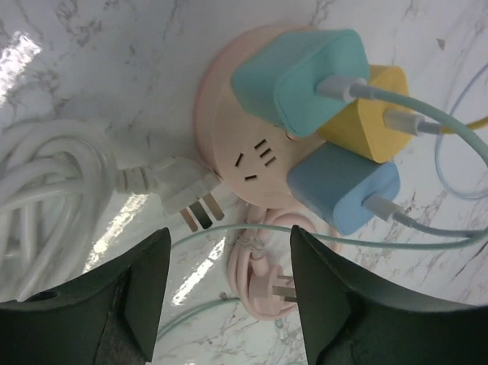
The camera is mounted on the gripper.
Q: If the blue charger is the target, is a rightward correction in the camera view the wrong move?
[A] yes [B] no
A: [B] no
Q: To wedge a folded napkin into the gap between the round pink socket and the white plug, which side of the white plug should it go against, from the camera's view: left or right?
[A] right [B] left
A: [A] right
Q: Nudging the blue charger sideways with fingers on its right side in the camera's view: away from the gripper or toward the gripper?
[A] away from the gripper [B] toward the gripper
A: [B] toward the gripper
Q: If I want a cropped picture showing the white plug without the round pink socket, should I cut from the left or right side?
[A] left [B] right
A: [B] right
